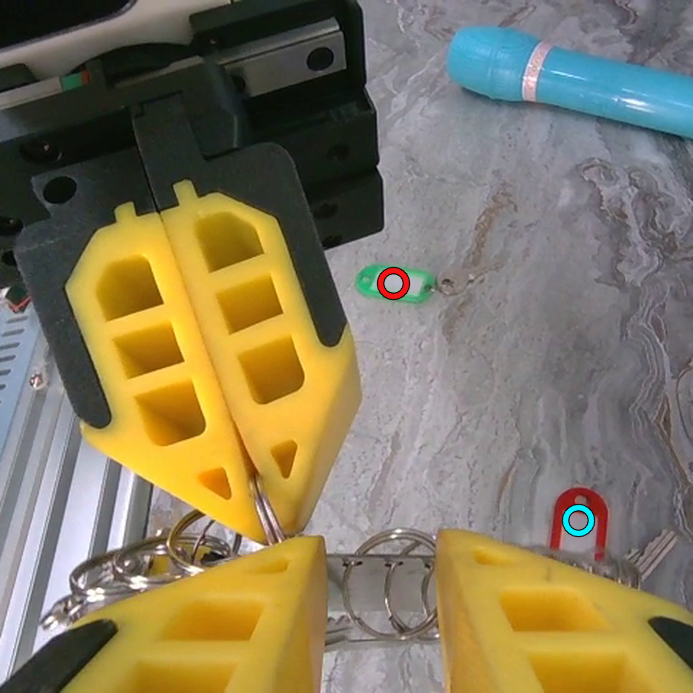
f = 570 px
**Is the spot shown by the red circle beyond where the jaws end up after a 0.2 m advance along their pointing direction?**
Yes

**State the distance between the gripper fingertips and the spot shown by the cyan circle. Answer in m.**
0.183

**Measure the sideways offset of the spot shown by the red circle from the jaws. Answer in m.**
right: 0.010

